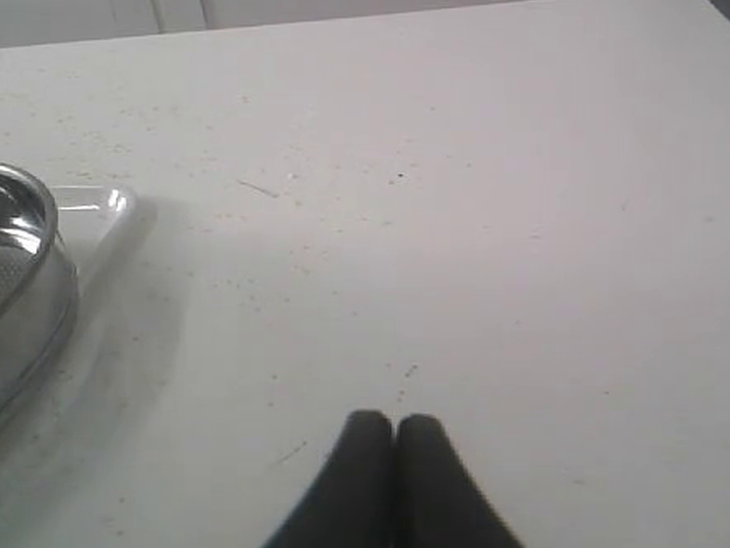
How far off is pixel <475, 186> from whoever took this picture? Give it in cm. 46.3
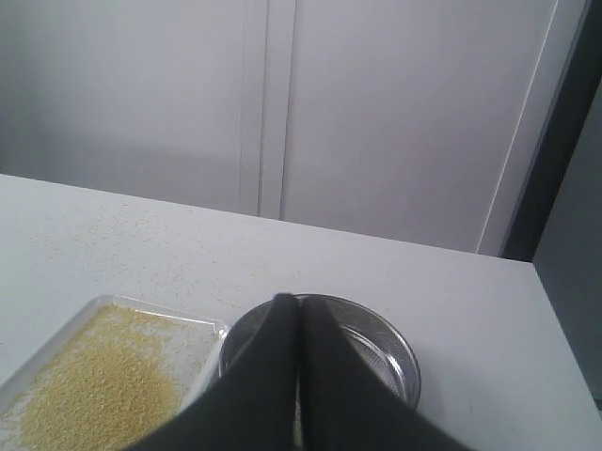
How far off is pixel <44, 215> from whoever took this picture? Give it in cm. 80.6
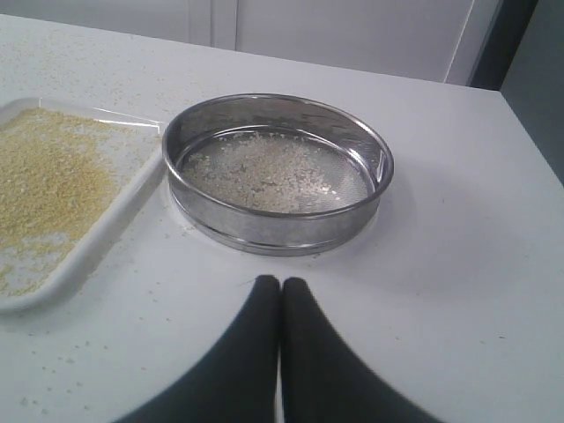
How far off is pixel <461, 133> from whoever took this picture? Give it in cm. 54.6
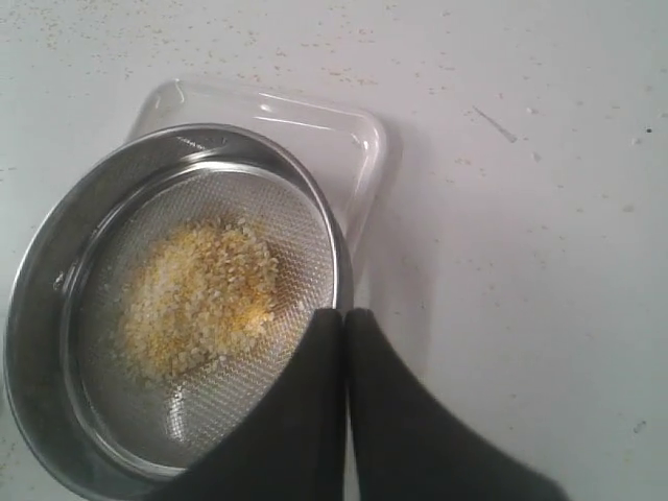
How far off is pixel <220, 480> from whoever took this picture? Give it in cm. 6.1
